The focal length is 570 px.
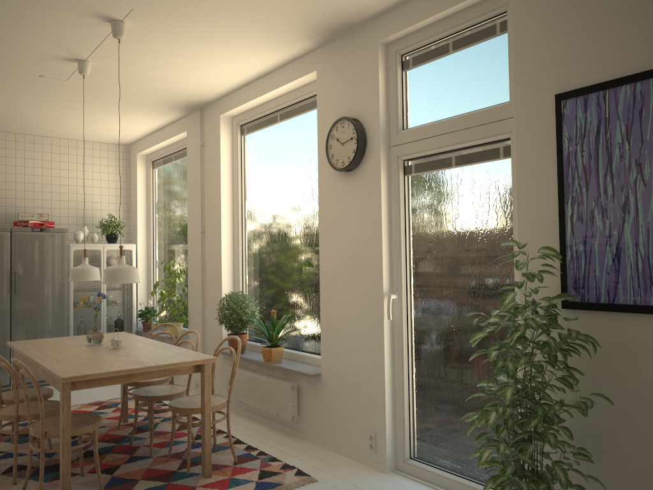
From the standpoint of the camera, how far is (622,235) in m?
2.40

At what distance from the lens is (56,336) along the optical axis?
250 inches

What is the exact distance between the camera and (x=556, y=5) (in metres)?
2.67

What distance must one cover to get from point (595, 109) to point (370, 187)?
152 cm

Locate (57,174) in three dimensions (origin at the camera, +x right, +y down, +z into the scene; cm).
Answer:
(-328, -81, 690)

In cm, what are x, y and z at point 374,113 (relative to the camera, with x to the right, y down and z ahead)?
(31, -82, 367)

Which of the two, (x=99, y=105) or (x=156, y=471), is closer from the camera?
(x=156, y=471)

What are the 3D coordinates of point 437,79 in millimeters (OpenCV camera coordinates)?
(669, -970, 3400)

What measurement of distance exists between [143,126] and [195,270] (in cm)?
185

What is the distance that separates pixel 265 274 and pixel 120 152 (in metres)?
3.46

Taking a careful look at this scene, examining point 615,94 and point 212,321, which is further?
point 212,321

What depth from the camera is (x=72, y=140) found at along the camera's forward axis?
702 centimetres

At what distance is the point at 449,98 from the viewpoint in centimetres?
333

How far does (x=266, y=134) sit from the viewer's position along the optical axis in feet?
16.6

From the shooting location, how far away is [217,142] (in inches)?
214

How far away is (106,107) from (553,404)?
196 inches

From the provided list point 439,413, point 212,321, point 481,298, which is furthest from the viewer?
point 212,321

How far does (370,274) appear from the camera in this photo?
3.69 metres

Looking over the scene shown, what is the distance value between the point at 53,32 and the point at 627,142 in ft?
11.6

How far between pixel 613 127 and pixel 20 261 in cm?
594

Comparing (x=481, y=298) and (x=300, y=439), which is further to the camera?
(x=300, y=439)

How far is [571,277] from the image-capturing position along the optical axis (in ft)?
8.46

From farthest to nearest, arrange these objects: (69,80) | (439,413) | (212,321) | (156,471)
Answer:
(212,321), (69,80), (156,471), (439,413)
